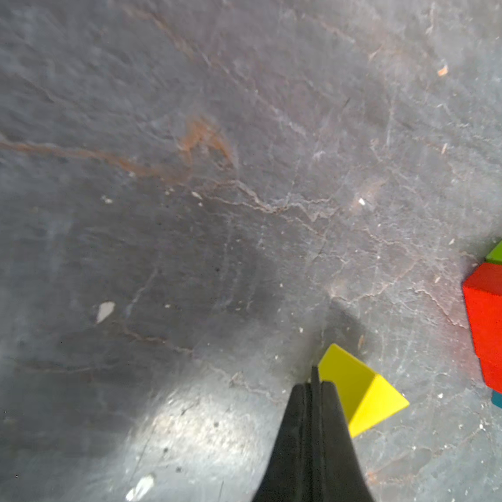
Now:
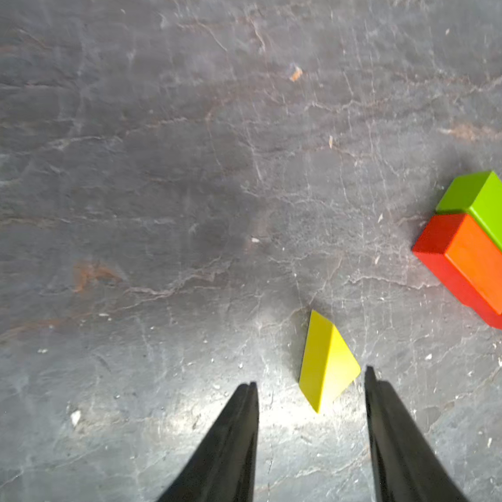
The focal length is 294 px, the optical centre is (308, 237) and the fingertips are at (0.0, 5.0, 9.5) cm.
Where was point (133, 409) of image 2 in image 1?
[176, 331]
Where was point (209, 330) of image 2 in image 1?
[289, 274]
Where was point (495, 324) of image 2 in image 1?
[494, 385]
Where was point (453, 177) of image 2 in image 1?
out of view
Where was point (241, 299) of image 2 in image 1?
[329, 255]
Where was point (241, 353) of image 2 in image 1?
[306, 316]
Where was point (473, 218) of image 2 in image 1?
out of view
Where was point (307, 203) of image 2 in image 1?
[410, 193]
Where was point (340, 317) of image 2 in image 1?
[395, 321]
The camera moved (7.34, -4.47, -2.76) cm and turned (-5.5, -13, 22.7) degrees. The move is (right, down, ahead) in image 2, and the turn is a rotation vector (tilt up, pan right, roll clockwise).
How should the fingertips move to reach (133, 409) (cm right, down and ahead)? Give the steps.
Same point in image 1: (176, 331)
Lens distortion: small
With the camera's turn undone = (176, 331) rotated by (5.5, 13, -22.7) degrees = (287, 324)
Parallax in x = 287 - 133 = 154 px
Pixels from centre = 287 - 308 = -21 px
Depth = (focal length × move right - pixels from centre × move ahead) / parallax = (294 × 7.34 - (-21) × (-2.76)) / 154 = (2157.96 - 57.96) / 154 = 2100 / 154 = 13.6 cm
Right of the camera ≈ -8.1 cm
Down from the camera ≈ 7.5 cm
From the fingertips = (right, down, depth) - fingertips = (-8.1, 7.5, 13.6) - (0.0, 5.0, 9.5) = (-8.1, 2.5, 4.1) cm
If I closed now, would that point be between the fingertips? no
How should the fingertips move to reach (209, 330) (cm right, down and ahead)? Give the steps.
Same point in image 1: (289, 274)
Lens distortion: small
With the camera's turn undone = (289, 274) rotated by (5.5, 13, -22.7) degrees = (365, 238)
Parallax in x = 365 - 209 = 156 px
Pixels from centre = 365 - 308 = 57 px
Depth = (focal length × move right - pixels from centre × move ahead) / parallax = (294 × 7.34 - 57 × (-2.76)) / 156 = (2157.96 - (-157.32)) / 156 = 2315.28 / 156 = 14.8 cm
Right of the camera ≈ -5.0 cm
Down from the camera ≈ 4.4 cm
From the fingertips = (right, down, depth) - fingertips = (-5.0, 4.4, 14.8) - (0.0, 5.0, 9.5) = (-5.0, -0.6, 5.3) cm
If I closed now, would that point be between the fingertips? no
